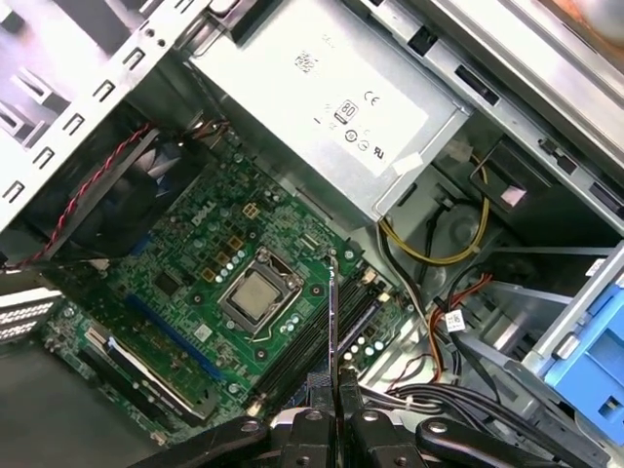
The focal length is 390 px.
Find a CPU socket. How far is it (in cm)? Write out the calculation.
Location: (265, 290)
Edges: (235, 322), (285, 264)
Apparent size = sqrt((285 - 235)**2 + (322 - 264)**2) = 77 px
Real size ~ 6.6 cm
Depth = focal length * real size / apparent size = 390 * 6.6 / 77 = 33.4 cm
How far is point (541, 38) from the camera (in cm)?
19.6
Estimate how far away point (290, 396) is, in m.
0.334
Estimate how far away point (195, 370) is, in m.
0.312
